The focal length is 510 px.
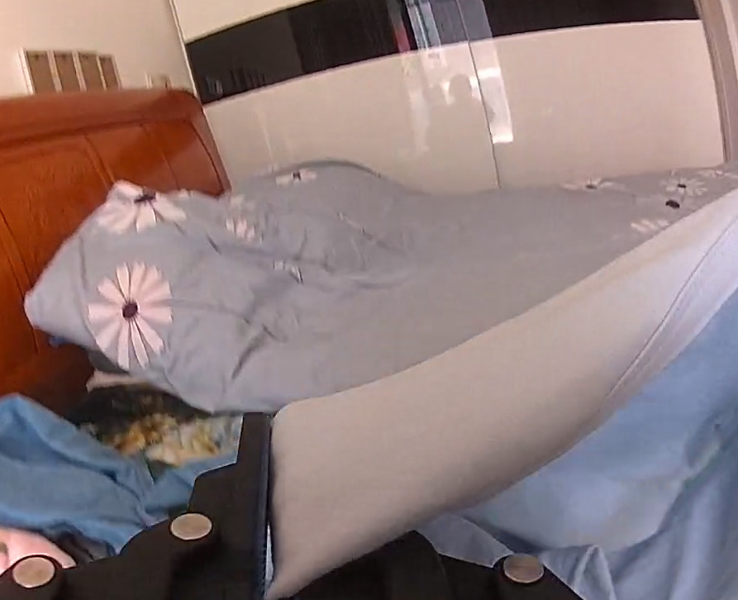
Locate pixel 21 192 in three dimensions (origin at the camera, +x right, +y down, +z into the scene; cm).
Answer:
(-63.6, -20.4, 76.3)

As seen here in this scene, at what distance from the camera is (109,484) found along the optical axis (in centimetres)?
48.2

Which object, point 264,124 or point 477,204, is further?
point 264,124

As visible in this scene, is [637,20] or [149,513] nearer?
[149,513]

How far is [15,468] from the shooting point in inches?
17.26

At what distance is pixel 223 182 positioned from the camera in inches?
63.37

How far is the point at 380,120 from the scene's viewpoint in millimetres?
1812

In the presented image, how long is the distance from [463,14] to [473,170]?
59.1 cm

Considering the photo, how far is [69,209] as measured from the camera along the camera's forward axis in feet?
2.892

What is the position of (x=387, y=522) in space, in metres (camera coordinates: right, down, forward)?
(0.004, 0.038, 0.082)

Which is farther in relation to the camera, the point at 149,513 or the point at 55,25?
the point at 55,25

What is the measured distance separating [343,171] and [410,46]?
606mm

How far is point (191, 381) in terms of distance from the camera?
71.5cm

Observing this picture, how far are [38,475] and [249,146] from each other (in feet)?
5.444

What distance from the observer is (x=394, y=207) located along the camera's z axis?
4.795 ft

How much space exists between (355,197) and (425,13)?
2.816ft

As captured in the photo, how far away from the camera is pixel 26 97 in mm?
846

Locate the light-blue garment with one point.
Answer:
[714,454]
